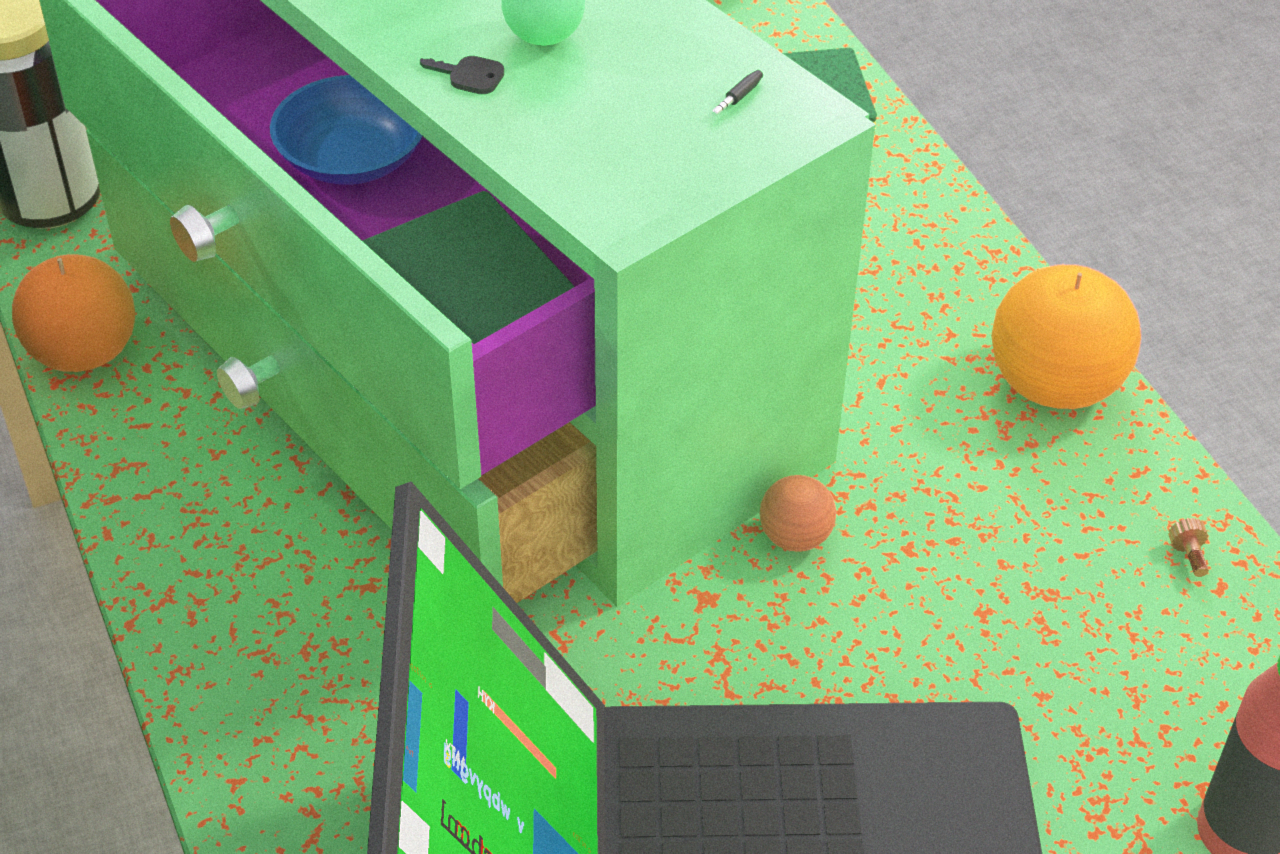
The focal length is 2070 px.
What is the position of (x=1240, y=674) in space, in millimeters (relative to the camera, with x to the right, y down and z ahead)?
(300, 124, 1037)

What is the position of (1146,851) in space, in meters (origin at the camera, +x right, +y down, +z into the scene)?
(0.236, 0.198, 0.968)

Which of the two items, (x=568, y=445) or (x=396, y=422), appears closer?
(x=396, y=422)

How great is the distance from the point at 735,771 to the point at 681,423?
16.7 cm

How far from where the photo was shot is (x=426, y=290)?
3.274 feet

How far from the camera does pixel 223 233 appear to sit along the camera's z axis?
40.52 inches

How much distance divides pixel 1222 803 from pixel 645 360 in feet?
1.085

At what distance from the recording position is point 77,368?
3.769 feet

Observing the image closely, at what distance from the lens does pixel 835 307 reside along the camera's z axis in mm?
1031

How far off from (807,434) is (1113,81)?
1802 millimetres

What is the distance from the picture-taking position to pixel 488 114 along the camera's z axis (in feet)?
3.149

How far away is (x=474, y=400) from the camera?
0.914 metres

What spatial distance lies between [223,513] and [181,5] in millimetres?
278

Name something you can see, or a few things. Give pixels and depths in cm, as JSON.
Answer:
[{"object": "plug", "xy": [739, 91], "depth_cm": 96.3}, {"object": "bowl", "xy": [341, 132], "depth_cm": 110.9}]

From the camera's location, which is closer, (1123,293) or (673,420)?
(673,420)

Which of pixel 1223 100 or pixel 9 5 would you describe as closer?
pixel 9 5

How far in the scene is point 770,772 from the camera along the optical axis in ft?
3.215

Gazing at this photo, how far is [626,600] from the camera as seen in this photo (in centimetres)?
106.4
